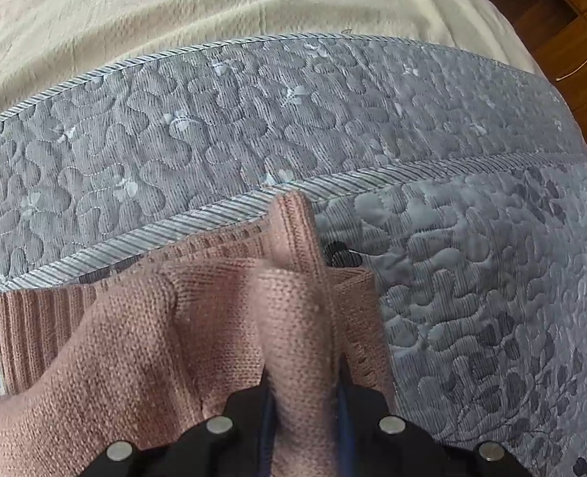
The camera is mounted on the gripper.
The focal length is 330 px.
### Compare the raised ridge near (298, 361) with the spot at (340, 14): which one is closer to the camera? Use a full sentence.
Comparing the raised ridge near (298, 361) and the spot at (340, 14), the smaller distance from the camera belongs to the raised ridge near (298, 361).

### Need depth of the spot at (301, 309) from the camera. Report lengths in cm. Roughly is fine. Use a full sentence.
In camera coordinates, the spot at (301, 309) has a depth of 10 centimeters.

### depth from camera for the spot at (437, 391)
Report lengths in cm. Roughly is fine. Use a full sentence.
In this image, the depth of the spot at (437, 391) is roughly 19 centimeters.

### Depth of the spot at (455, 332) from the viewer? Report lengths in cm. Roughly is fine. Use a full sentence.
The spot at (455, 332) lies at roughly 20 centimeters from the camera.

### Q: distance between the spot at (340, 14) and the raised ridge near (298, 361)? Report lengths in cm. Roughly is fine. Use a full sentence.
The distance separating the spot at (340, 14) and the raised ridge near (298, 361) is roughly 33 centimeters.

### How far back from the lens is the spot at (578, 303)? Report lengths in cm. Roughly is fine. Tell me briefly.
The spot at (578, 303) is at a depth of 24 centimeters.

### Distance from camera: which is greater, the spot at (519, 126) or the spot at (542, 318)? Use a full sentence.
As for the spot at (519, 126) and the spot at (542, 318), the farther away is the spot at (519, 126).

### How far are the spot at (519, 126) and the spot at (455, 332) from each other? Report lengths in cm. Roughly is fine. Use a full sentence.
The direct distance between the spot at (519, 126) and the spot at (455, 332) works out to 26 centimeters.

